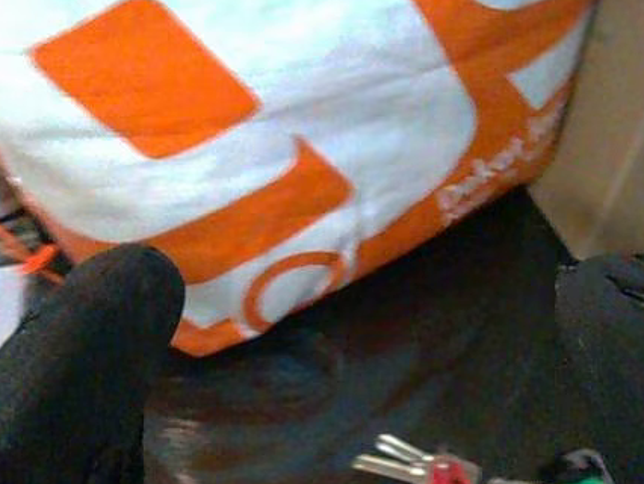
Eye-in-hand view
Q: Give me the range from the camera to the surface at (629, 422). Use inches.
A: Approximately 3.0 inches.
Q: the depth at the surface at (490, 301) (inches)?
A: Looks like 13.5 inches.
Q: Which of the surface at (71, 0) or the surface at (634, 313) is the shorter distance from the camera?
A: That would be the surface at (634, 313).
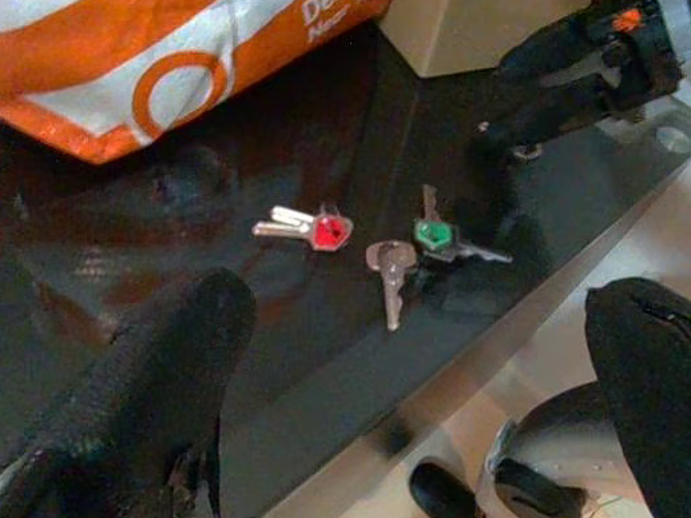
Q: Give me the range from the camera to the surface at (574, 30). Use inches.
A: Approximately 11.0 inches.
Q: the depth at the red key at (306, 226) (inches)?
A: Looks like 11.7 inches.
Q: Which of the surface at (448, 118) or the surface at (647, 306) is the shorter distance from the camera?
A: That would be the surface at (647, 306).
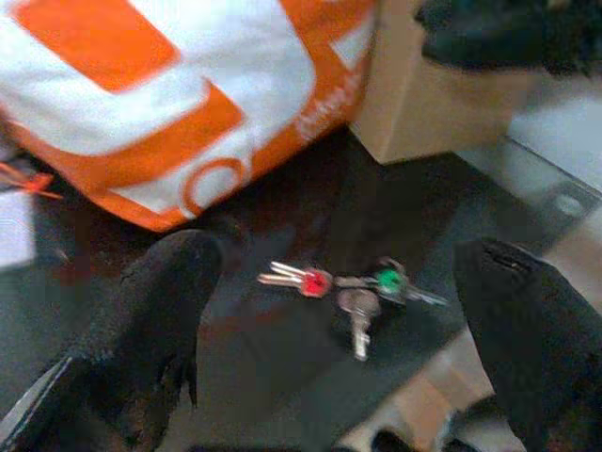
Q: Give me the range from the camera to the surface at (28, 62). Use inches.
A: Approximately 8.0 inches.
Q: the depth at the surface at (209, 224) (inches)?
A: Looks like 12.7 inches.
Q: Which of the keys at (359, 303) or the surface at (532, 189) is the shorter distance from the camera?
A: That would be the keys at (359, 303).
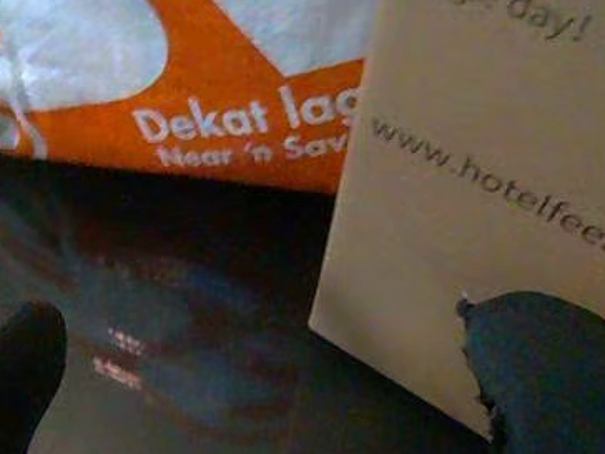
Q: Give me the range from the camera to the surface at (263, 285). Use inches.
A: Approximately 11.2 inches.
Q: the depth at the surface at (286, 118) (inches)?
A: Looks like 9.7 inches.
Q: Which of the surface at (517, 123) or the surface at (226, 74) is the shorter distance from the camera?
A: That would be the surface at (517, 123).
